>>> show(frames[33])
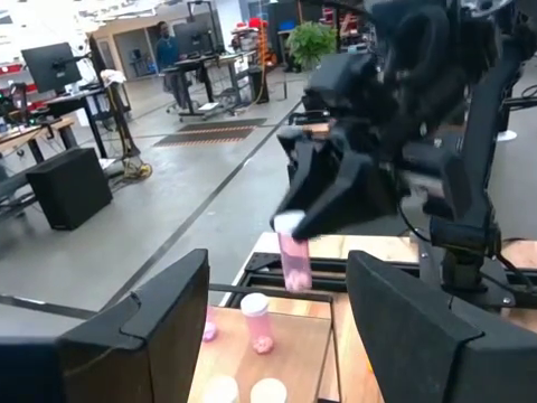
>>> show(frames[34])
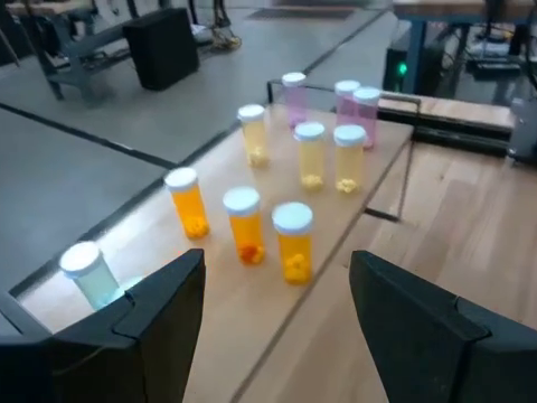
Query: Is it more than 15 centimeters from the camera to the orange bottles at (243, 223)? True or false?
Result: True
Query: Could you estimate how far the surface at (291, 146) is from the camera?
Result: 42 centimeters
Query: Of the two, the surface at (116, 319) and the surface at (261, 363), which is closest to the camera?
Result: The surface at (116, 319)
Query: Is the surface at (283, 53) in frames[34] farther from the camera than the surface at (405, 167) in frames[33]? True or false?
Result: True
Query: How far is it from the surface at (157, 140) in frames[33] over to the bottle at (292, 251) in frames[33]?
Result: 496 centimeters
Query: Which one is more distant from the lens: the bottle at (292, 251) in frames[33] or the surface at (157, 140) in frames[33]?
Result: The surface at (157, 140) in frames[33]
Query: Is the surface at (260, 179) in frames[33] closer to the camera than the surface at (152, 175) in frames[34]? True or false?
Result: False
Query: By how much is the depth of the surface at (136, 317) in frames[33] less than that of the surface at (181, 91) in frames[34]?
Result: 301 centimeters
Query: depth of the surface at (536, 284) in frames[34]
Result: 41 centimeters
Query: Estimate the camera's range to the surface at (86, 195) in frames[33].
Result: 303 centimeters
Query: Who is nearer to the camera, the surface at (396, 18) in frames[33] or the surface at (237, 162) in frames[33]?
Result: The surface at (396, 18) in frames[33]
